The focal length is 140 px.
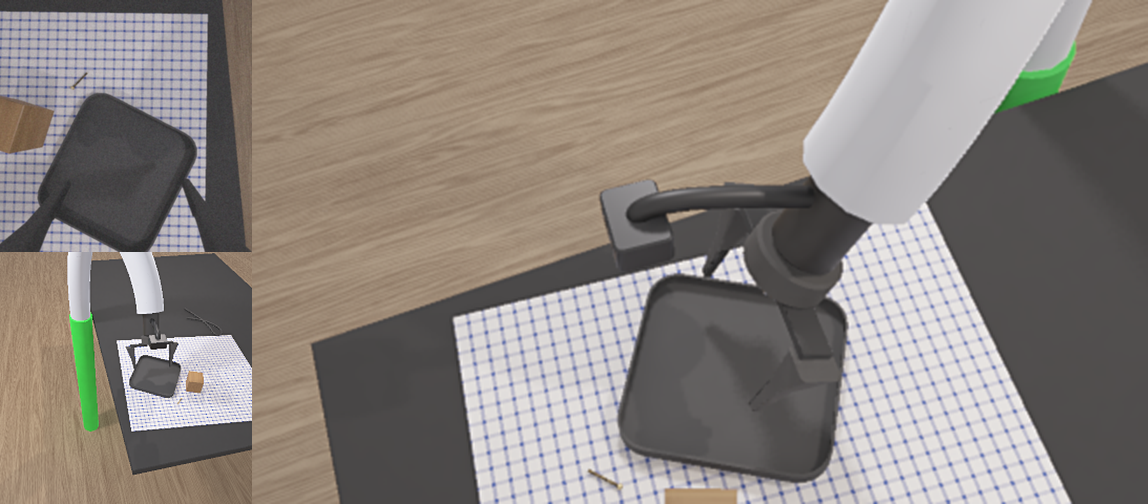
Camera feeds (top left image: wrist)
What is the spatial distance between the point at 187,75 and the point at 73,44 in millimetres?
148

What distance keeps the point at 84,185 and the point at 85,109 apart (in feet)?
0.303

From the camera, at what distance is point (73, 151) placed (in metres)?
0.180

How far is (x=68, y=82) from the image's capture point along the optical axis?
0.607 feet

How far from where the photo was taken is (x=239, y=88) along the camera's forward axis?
0.850 m

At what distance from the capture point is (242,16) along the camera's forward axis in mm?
855

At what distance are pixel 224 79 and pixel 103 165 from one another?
0.186m

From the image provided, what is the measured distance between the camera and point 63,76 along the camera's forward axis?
18.6 centimetres

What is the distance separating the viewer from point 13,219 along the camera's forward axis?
190mm

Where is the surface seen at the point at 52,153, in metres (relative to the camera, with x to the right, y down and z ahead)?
(-0.091, 0.034, 0.186)

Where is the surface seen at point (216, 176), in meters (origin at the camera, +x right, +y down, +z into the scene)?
(0.113, 0.063, 0.164)

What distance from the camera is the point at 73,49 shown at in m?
0.185

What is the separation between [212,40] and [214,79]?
0.050 m

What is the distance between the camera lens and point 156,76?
172mm

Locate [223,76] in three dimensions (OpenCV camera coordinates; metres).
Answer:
(0.124, -0.063, 0.165)

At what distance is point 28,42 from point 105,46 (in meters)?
0.098

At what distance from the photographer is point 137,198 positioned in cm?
16.9
